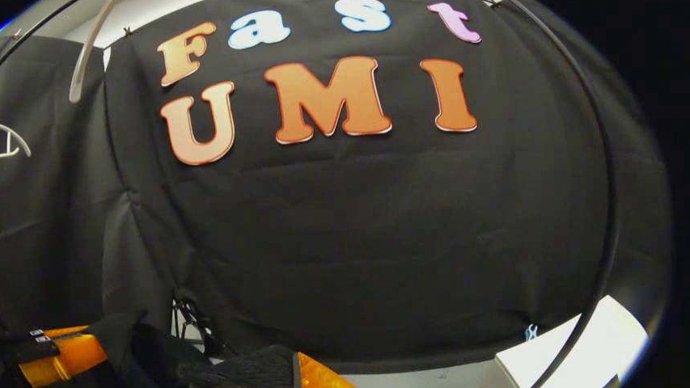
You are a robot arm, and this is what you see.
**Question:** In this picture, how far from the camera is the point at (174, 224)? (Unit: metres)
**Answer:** 0.918m

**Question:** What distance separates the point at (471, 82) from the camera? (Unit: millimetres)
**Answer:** 823mm

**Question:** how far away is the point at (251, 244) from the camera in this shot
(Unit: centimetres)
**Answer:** 88.0cm

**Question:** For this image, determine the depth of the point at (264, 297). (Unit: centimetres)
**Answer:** 92.0cm

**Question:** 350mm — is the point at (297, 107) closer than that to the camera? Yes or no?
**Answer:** no

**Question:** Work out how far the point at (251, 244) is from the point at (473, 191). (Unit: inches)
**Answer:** 32.8in

